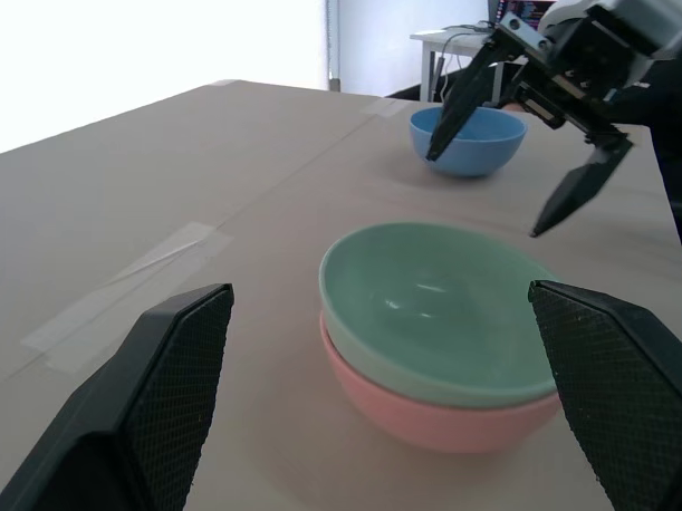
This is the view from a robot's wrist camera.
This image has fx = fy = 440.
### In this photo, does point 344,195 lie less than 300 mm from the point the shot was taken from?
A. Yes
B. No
B.

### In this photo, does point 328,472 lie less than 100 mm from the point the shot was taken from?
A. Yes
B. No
B.

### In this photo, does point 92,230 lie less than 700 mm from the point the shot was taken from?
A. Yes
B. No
A.

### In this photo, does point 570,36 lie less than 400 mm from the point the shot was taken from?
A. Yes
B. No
A.

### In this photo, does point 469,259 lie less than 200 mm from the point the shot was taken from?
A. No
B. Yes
A.

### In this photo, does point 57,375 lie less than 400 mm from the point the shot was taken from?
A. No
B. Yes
B.

